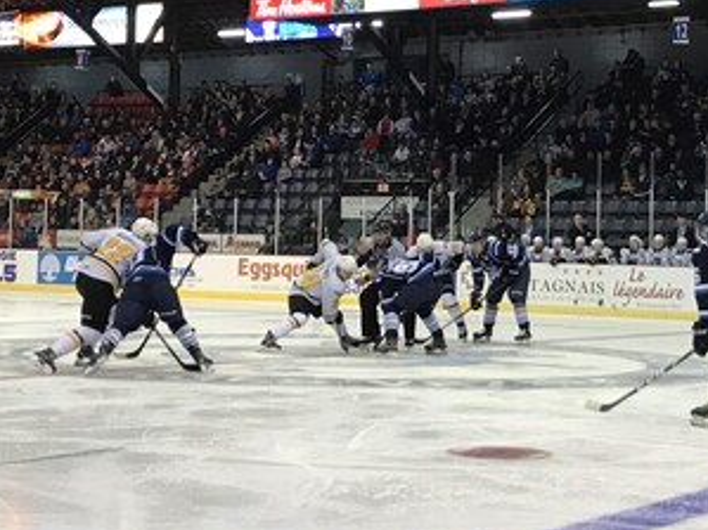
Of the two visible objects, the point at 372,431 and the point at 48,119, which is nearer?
the point at 372,431

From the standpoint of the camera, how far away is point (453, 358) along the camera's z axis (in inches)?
521

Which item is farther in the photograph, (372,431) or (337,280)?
(337,280)

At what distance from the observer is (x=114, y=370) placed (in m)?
11.1

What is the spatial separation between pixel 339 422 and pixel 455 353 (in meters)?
5.99

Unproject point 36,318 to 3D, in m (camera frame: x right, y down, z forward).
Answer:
(-4.14, 0.69, 18.08)

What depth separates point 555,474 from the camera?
6.18 meters

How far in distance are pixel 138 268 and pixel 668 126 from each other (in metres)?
16.5

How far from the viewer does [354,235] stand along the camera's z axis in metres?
24.8

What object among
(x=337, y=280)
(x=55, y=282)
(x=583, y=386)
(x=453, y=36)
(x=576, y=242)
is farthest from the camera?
(x=453, y=36)

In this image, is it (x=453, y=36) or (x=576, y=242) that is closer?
(x=576, y=242)

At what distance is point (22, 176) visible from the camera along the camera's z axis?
3374 cm

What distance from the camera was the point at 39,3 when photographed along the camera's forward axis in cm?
3689

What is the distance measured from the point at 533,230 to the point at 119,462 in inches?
668

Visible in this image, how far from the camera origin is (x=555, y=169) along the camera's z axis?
25.0 meters

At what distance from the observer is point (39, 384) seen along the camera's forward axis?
392 inches

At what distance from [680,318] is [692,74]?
10843 mm

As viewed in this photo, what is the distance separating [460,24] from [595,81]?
3401 mm

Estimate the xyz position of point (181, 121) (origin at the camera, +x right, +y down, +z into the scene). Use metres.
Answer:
(-4.22, -3.51, 33.53)

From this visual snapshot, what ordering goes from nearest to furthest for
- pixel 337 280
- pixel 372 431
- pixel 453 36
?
pixel 372 431 < pixel 337 280 < pixel 453 36

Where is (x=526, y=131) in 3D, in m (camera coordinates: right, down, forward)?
(3.60, -2.79, 28.20)

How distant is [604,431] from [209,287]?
17.2 m

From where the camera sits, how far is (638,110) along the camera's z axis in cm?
2619
